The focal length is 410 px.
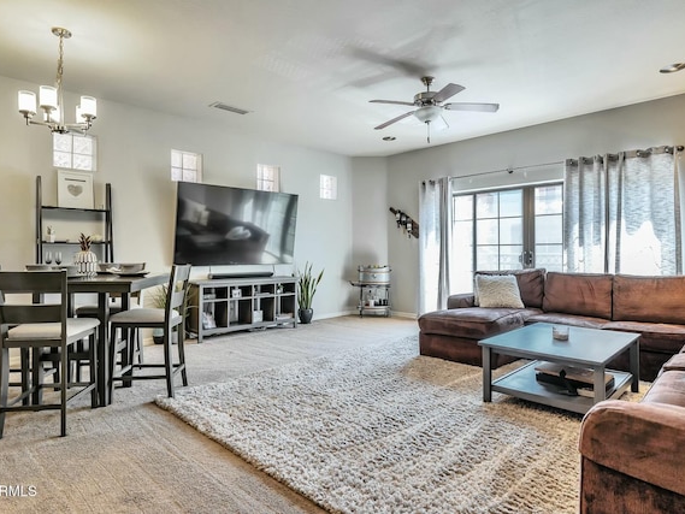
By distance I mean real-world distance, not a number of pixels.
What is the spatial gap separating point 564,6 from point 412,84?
1.54 meters

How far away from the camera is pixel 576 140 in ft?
16.8

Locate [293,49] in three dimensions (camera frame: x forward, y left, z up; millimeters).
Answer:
(3351, 407, 1702)

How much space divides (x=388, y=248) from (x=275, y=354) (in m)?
3.43

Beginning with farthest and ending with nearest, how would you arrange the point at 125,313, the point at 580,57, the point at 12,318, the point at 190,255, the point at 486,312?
the point at 190,255, the point at 486,312, the point at 580,57, the point at 125,313, the point at 12,318

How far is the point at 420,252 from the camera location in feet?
21.5

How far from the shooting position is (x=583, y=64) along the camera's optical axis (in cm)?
367

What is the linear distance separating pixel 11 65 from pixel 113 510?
3949mm

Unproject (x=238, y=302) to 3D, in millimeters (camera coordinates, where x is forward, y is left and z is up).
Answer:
(5536, 1412, -623)

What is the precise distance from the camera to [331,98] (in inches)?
175

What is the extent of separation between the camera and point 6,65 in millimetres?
3614

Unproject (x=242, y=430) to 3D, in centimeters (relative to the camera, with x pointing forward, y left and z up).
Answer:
(238, 59, -102)

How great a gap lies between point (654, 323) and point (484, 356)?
2.07 metres

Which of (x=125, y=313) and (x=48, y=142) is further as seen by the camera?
(x=48, y=142)

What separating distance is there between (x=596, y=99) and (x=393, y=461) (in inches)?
177

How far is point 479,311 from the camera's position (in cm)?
424

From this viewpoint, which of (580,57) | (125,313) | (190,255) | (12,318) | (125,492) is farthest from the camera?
(190,255)

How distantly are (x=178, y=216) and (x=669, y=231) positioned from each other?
5.52 metres

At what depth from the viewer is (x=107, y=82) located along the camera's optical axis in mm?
3970

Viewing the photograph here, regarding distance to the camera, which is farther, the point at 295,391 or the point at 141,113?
the point at 141,113

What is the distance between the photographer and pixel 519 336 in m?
3.13

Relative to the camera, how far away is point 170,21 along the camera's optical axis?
2.90 metres

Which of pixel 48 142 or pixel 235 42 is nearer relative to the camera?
pixel 235 42
